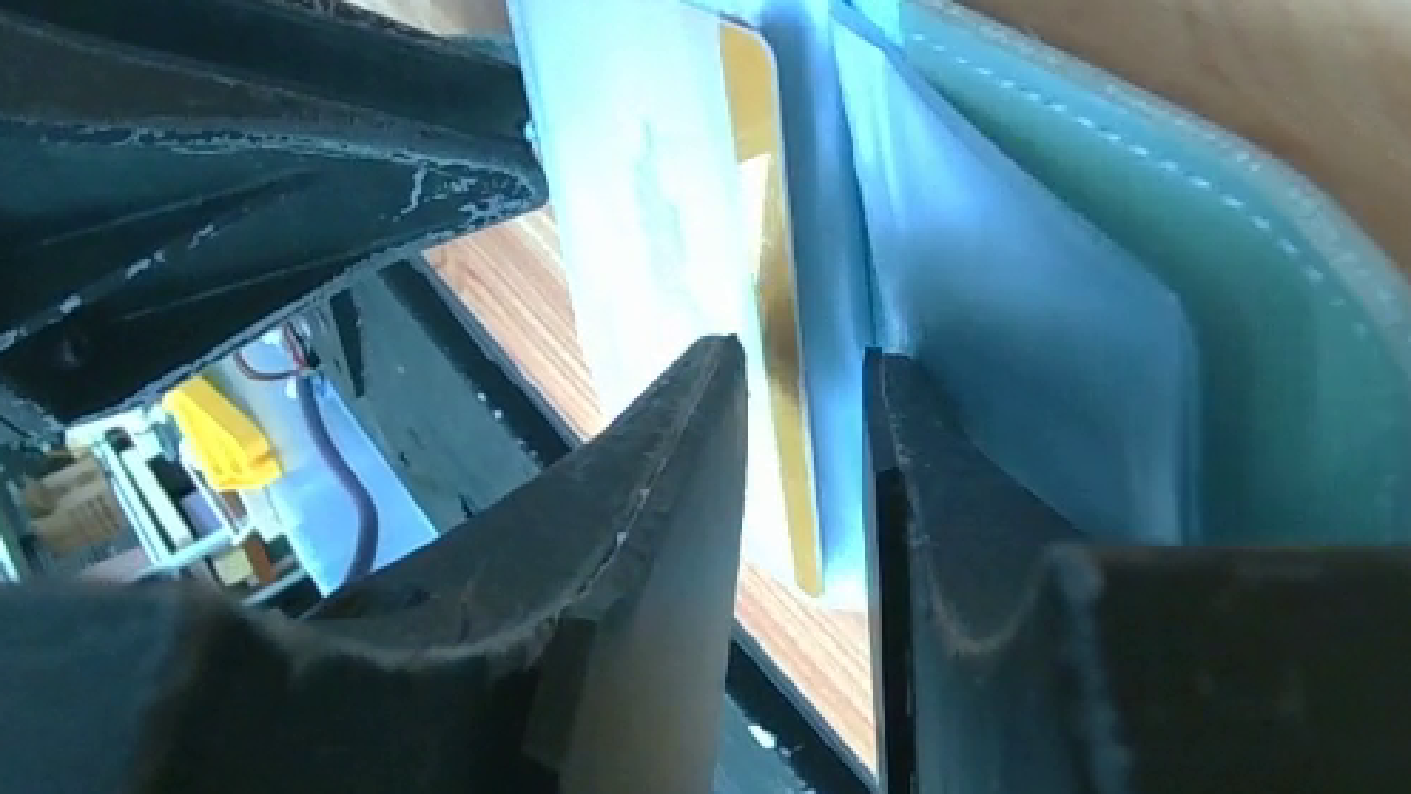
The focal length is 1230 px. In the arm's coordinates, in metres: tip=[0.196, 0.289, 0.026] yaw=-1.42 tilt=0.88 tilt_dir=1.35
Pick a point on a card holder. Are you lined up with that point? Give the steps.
Card holder: at (1176, 340)
Spot straight below the gripper: (801, 368)
Offset right in the image ≈ 0.049 m
Offset up in the image ≈ 0.034 m
Image right, in the arm's axes = (cos(yaw), sin(yaw)) = (cos(-1.42), sin(-1.42)) = (0.150, -0.989)
Image up, in the arm's axes = (-sin(yaw), cos(yaw)) = (0.989, 0.150)
Move = offset right × image right + offset up × image up = 0.049 × (0.150, -0.989) + 0.034 × (0.989, 0.150) = (0.041, -0.043) m
Goal = tip + move = (0.196, 0.289) + (0.041, -0.043) = (0.237, 0.246) m
Distance to move = √(0.041² + (-0.043)²) = 0.059 m
Lined up (within 0.02 m)? 0.059 ≥ 0.02, so no
